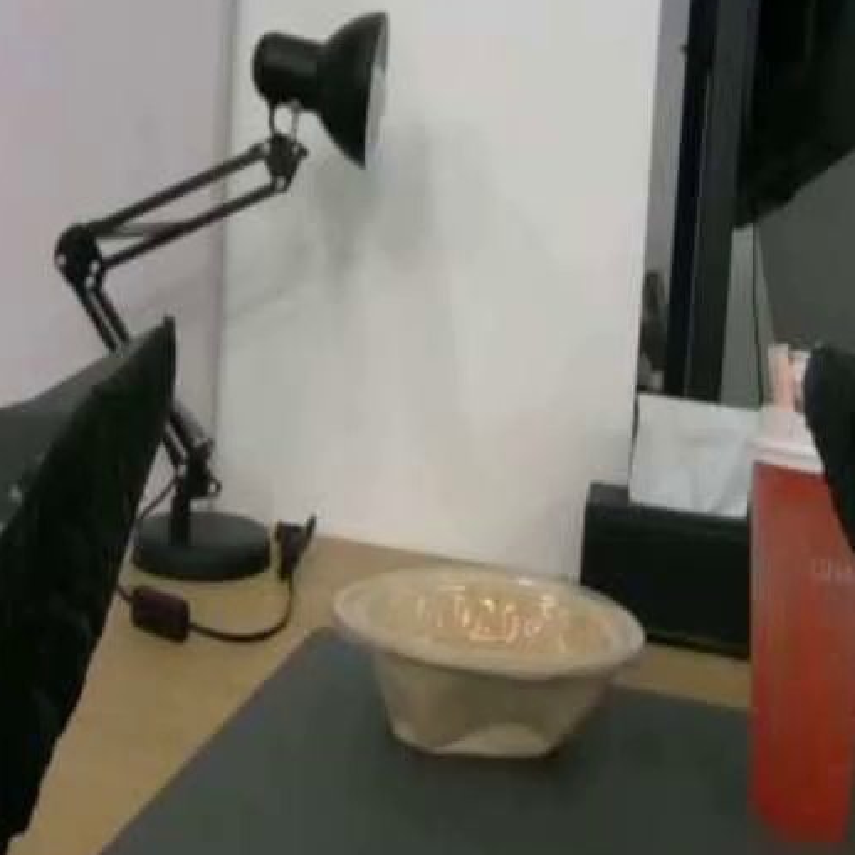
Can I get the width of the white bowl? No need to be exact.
approximately 16 centimeters
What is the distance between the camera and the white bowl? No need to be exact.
approximately 50 centimeters
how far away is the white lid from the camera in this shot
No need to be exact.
approximately 48 centimeters
